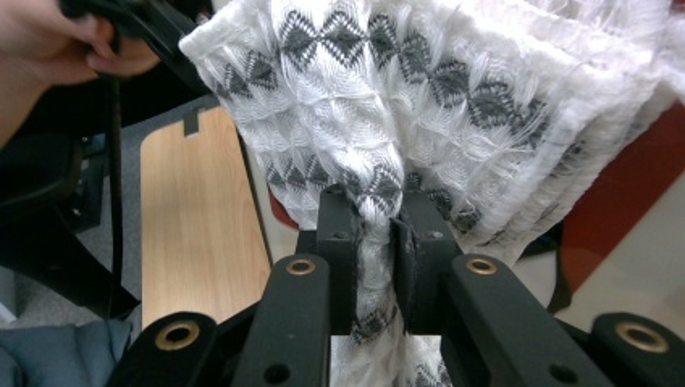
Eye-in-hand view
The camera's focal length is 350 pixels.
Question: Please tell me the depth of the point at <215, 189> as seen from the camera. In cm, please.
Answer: 41.1 centimeters

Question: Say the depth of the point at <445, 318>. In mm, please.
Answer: 77 millimeters

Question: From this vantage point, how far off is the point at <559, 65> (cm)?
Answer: 7.5 centimeters

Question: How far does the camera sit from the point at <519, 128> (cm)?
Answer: 8.1 centimeters

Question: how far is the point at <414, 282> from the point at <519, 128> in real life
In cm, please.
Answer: 4.3 centimeters

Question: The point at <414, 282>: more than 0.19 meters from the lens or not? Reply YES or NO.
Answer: NO

